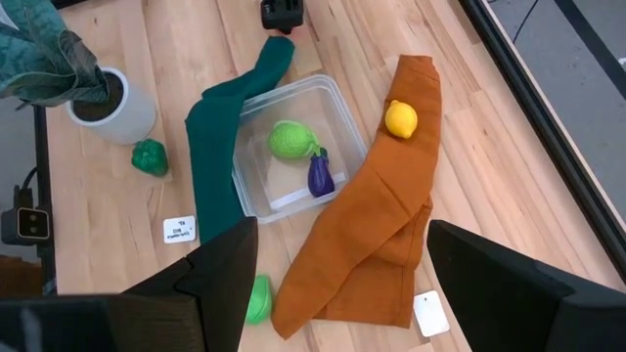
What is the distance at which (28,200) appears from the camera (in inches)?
18.33

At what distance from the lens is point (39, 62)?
0.36 meters

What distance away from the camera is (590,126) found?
1336 mm

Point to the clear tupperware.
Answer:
(337,113)

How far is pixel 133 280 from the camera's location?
0.45m

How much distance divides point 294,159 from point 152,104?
258 mm

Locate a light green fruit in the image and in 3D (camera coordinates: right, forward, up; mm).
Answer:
(290, 139), at (-28, 435, 54)

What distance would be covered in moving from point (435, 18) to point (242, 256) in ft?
1.88

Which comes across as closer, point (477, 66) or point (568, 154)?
point (568, 154)

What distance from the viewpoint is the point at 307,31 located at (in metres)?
0.54

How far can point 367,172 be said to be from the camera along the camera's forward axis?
37.9cm

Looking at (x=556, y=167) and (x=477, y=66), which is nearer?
(x=556, y=167)

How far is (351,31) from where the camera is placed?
531 millimetres

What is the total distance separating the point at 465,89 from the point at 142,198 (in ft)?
1.71

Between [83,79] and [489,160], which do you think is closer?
[83,79]

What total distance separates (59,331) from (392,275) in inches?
15.97

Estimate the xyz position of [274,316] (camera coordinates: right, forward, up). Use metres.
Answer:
(-0.045, 0.398, -0.173)

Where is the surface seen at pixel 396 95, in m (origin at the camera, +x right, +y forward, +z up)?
(0.128, 0.469, 0.124)

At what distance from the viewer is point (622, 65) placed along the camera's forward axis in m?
1.39

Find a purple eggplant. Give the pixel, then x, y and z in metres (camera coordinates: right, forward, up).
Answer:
(320, 174), at (0.014, 0.430, 0.006)
